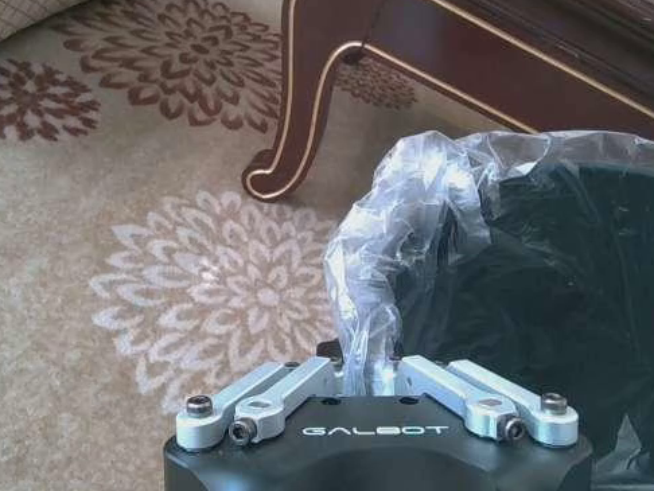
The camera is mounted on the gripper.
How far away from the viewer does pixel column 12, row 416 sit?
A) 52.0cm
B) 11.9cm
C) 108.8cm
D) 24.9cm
A) 52.0cm
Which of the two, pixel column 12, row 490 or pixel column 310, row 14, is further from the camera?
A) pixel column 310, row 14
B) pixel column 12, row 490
A) pixel column 310, row 14
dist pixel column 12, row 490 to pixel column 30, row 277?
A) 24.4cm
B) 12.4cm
A) 24.4cm
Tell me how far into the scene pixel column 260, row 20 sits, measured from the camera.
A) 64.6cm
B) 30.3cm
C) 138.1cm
C) 138.1cm
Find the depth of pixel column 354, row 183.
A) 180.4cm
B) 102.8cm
B) 102.8cm
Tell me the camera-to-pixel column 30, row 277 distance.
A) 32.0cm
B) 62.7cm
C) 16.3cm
B) 62.7cm
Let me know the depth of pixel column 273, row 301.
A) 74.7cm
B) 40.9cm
A) 74.7cm
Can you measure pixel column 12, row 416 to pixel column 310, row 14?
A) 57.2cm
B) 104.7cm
A) 57.2cm
